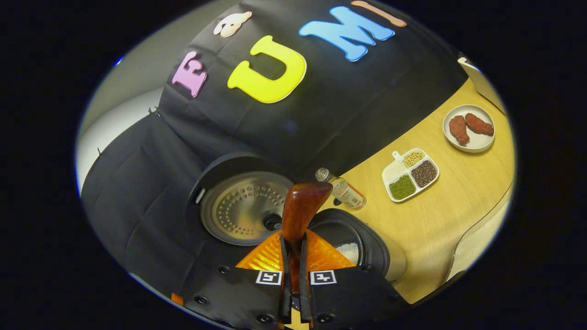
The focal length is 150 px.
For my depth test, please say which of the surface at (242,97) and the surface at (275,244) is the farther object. surface at (242,97)
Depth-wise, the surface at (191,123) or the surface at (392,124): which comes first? surface at (392,124)
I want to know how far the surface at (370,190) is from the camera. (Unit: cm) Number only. 46.4
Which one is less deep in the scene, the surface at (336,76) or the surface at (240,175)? surface at (240,175)
